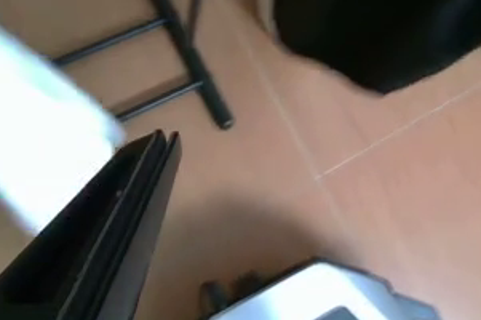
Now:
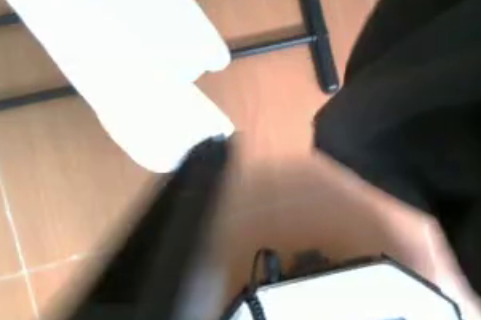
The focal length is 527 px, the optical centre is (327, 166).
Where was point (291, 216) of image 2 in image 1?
[220, 250]
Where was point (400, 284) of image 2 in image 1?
[333, 277]
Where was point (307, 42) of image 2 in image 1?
[193, 88]
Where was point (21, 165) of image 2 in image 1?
out of view
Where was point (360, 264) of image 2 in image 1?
[294, 271]
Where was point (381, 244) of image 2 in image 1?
[307, 247]
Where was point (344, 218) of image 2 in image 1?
[268, 238]
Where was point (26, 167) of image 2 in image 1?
out of view
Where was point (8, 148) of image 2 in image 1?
out of view
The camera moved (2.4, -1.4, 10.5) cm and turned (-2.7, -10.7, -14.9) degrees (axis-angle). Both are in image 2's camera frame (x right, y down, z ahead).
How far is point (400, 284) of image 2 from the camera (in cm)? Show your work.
In image 1: (333, 277)
Lens distortion: small
Corrected for the turn = (333, 277) rotated by (2.7, 10.7, 14.9) degrees = (405, 264)
Shift in y = 264 - 284 = -20 px
Pixels from centre = 264 - 166 = 98 px
Depth = (focal length * move down - pixels from centre * move ahead) / shift = (527 * (-1.4) - 98 * 10.5) / (-20) = (-737.8 - 1029) / (-20) = -1766.8 / (-20) = 88.3 cm
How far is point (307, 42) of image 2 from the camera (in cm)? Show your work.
In image 1: (193, 88)
Lens distortion: small
Corrected for the turn = (193, 88) rotated by (2.7, 10.7, 14.9) degrees = (319, 46)
Shift in x = 319 - 307 = 12 px
Pixels from centre = 319 - 327 = -8 px
Depth = (focal length * move right - pixels from centre * move ahead) / shift = (527 * 2.4 - (-8) * 10.5) / 12 = (1264.8 - (-84)) / 12 = 1348.8 / 12 = 112.4 cm
